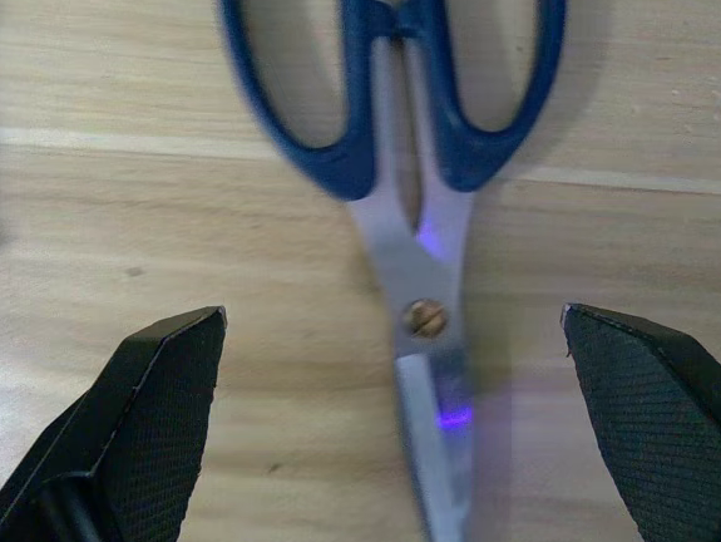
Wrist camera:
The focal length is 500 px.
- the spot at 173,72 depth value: 0.129 metres
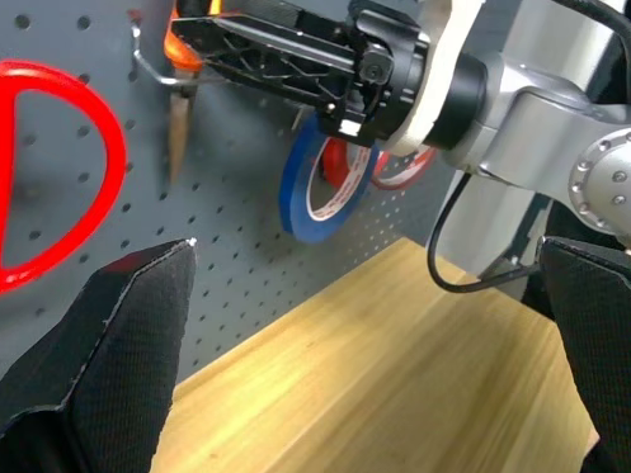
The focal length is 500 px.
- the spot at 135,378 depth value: 0.074 metres
